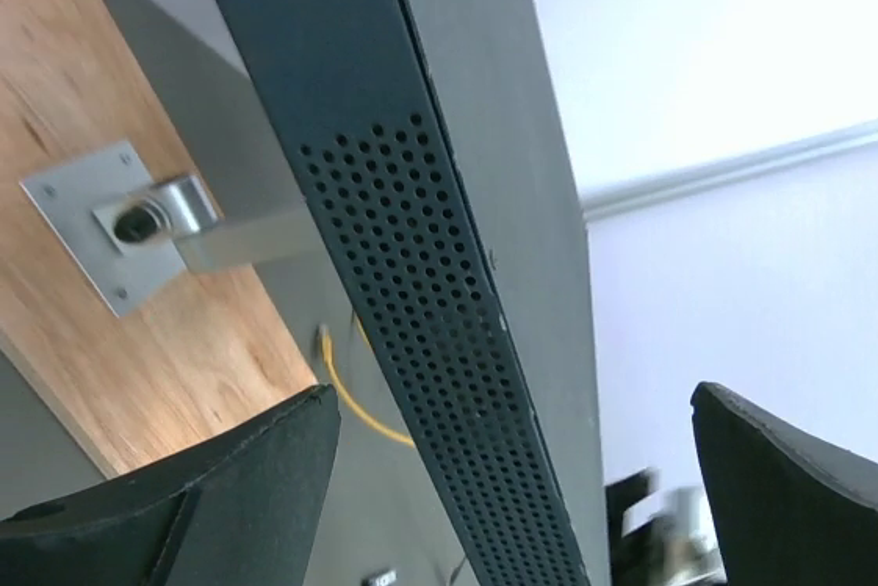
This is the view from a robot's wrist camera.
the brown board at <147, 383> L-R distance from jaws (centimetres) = 25 left
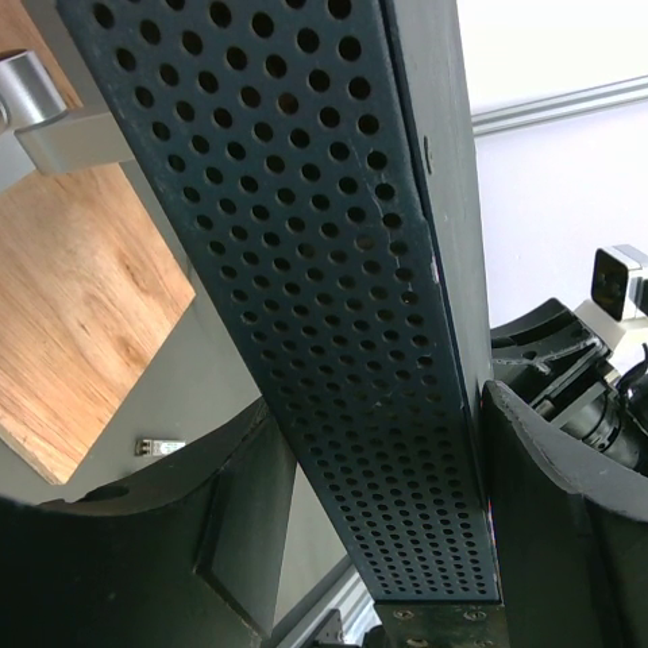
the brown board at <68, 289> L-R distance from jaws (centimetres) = 23 left
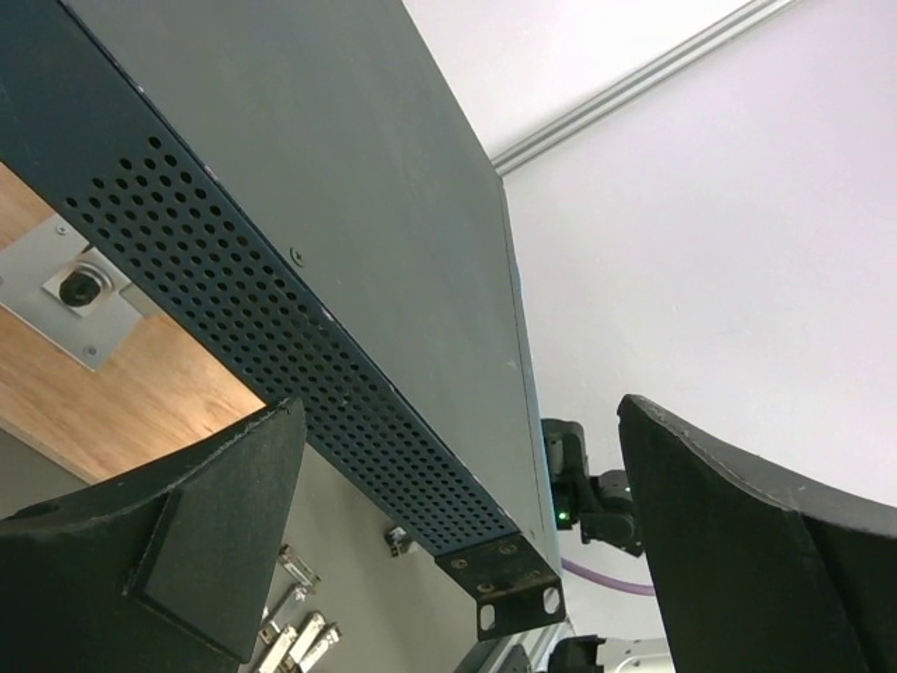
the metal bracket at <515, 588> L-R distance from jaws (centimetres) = 3 right
